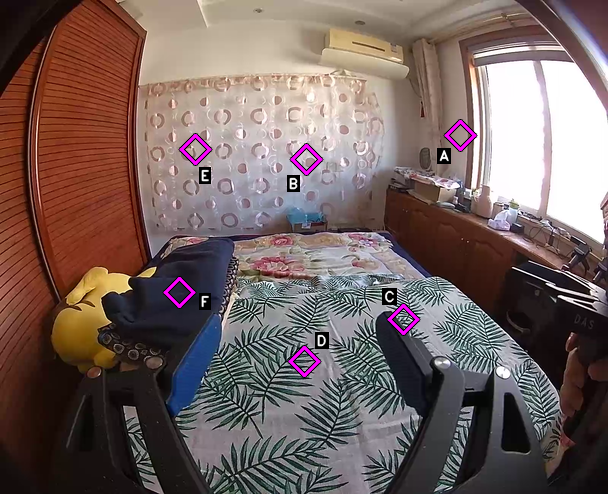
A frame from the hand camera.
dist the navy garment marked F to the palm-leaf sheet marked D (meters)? Roughly 0.198 metres.
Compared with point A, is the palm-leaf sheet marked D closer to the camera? Yes.
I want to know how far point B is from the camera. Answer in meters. Approximately 1.915 metres.
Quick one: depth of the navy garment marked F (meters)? 0.277 metres.
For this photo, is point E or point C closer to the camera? Point C is closer to the camera.
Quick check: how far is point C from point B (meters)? Roughly 1.799 metres in a straight line.
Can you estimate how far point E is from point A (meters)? roughly 2.276 metres
